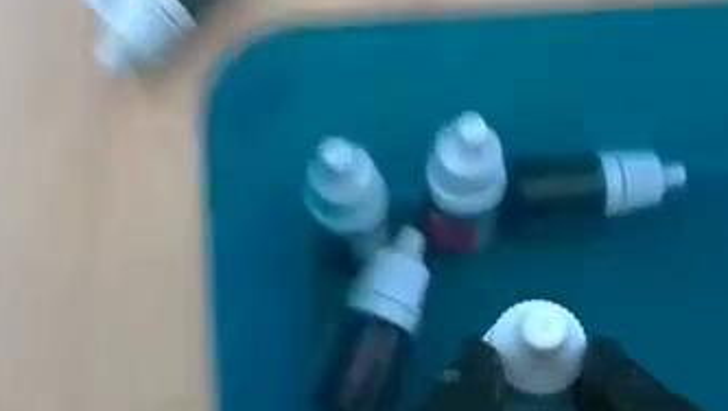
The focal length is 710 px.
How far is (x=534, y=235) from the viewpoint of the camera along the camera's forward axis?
7.35 inches

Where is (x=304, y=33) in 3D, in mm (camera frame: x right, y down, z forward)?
(-10, -32, 140)

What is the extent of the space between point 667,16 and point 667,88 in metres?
0.025

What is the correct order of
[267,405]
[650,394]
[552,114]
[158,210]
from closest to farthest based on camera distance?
[650,394] → [267,405] → [552,114] → [158,210]

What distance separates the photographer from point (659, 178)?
17.6cm

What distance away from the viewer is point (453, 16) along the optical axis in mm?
139

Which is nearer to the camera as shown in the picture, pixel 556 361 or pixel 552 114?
pixel 556 361

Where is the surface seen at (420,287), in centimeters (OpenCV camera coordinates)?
(1.4, 2.0, 17.1)

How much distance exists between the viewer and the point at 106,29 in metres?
0.207

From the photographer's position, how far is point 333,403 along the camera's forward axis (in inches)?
6.25

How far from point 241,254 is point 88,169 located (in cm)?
8.3

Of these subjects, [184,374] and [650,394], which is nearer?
[650,394]

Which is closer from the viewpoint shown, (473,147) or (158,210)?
(473,147)

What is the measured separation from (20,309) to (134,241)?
0.031 m

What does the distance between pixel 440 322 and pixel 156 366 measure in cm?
7.1

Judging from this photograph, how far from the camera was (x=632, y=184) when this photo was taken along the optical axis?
0.574ft

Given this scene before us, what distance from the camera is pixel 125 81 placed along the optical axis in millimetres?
214

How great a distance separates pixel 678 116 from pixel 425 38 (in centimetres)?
7.3

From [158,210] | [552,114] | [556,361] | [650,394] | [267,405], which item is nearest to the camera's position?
[650,394]

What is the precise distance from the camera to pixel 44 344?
0.609ft

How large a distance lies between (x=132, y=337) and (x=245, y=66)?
83 millimetres

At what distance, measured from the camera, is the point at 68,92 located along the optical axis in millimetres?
213

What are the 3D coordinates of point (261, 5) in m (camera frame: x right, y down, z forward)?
(-0.029, -0.059, 0.222)
